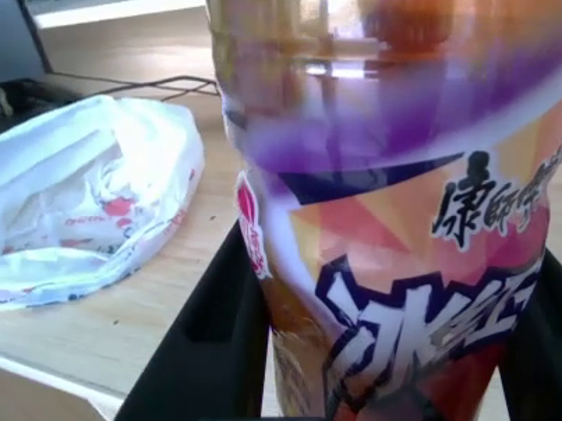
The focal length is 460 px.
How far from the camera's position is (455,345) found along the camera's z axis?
0.257ft

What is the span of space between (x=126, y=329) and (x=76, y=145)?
32.6cm

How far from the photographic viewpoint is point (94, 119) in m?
0.61

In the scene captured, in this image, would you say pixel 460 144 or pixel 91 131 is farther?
pixel 91 131

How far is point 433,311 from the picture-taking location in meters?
0.07

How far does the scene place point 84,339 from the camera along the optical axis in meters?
0.39

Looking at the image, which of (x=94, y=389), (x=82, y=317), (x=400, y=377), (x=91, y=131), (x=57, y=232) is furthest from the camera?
(x=91, y=131)

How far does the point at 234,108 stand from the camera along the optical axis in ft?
0.23

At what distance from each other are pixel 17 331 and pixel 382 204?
0.44 m

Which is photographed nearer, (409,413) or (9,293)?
(409,413)

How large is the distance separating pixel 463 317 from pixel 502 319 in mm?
11

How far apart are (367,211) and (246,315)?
0.04 meters

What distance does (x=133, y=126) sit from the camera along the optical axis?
56.1 centimetres

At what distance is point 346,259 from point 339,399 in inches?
1.36

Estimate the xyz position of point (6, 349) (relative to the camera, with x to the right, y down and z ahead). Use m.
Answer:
(-0.225, 0.116, 0.409)

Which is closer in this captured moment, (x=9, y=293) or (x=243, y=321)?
(x=243, y=321)

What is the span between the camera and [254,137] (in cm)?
7.0

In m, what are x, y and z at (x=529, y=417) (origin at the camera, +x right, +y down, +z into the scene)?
(0.045, 0.037, 0.076)

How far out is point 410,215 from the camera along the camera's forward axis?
65mm

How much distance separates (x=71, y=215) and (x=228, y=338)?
1.754 feet

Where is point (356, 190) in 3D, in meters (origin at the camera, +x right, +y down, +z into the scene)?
(0.011, -0.003, 0.065)

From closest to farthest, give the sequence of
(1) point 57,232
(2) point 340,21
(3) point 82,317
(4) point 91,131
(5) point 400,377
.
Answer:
(2) point 340,21, (5) point 400,377, (3) point 82,317, (1) point 57,232, (4) point 91,131

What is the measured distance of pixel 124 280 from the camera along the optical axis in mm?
441
